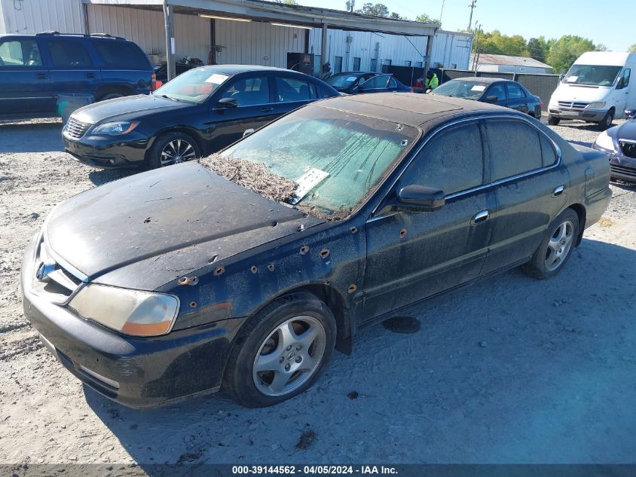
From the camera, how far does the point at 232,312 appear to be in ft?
8.40

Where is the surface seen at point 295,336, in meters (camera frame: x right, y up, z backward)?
(-0.13, -0.57, -2.93)

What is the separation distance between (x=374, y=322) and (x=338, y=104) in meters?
1.82

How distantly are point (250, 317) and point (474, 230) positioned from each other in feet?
6.19

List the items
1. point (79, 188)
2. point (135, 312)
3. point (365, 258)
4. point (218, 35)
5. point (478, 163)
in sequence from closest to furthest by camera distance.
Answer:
point (135, 312) → point (365, 258) → point (478, 163) → point (79, 188) → point (218, 35)

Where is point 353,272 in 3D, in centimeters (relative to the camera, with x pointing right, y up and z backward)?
(21, -20, -303)

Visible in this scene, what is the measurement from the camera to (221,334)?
2.56 meters

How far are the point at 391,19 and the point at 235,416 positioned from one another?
19252 mm

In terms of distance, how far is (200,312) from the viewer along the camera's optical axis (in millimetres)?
2475

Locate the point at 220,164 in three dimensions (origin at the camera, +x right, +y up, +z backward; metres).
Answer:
(-0.76, 0.57, -3.93)

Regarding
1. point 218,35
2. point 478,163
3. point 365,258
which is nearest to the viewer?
point 365,258

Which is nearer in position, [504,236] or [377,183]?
[377,183]

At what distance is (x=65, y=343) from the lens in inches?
99.8

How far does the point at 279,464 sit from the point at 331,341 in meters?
0.79

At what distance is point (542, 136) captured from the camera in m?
4.39

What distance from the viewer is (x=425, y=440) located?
9.17ft

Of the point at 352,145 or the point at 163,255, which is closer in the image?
the point at 163,255

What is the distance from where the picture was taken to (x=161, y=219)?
302cm

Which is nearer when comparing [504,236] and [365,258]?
[365,258]

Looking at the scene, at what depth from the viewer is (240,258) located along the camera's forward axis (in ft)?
8.63

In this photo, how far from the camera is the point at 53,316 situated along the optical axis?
258cm

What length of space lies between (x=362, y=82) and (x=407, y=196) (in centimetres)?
1175

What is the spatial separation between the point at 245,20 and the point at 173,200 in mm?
19228
